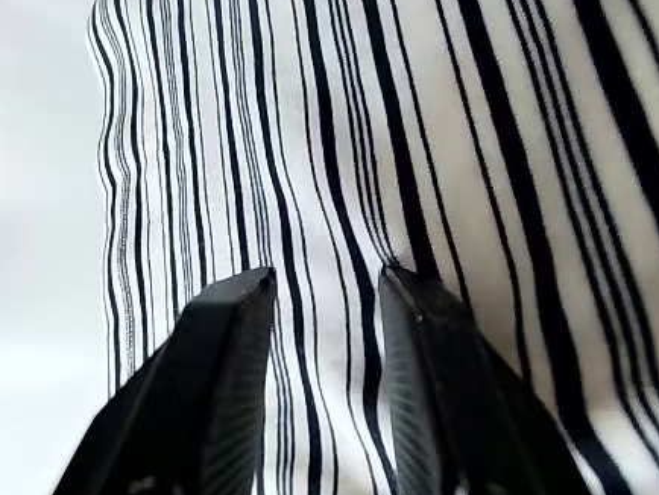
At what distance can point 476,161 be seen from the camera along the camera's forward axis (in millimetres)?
91

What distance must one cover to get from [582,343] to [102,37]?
9.36 inches

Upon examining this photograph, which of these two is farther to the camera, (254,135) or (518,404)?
(254,135)

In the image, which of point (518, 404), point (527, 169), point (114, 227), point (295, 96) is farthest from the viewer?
point (114, 227)

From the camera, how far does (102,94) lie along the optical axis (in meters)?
0.217

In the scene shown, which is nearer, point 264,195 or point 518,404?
point 518,404

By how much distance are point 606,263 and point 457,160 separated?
3.4 centimetres

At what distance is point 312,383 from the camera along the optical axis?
0.114 metres

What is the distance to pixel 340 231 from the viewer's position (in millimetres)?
114

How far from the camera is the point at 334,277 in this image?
0.374 feet

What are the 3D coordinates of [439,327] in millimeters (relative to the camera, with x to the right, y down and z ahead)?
(17, 12, 70)

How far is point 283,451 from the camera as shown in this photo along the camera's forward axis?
0.117m

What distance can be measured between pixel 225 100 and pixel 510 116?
0.328ft

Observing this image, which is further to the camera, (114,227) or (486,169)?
(114,227)

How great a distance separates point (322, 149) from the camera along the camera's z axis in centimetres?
12.0

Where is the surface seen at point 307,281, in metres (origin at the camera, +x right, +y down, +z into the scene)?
(-0.006, 0.009, 0.119)

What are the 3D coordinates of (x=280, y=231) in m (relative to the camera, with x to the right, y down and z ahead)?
(-0.014, -0.004, 0.129)

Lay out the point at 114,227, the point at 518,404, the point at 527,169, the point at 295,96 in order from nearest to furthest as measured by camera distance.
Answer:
1. the point at 518,404
2. the point at 527,169
3. the point at 295,96
4. the point at 114,227

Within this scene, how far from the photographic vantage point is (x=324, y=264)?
0.117 metres

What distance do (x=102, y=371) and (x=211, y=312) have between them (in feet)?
0.460

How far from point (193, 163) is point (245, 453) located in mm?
118

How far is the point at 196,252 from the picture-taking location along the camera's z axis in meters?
0.157
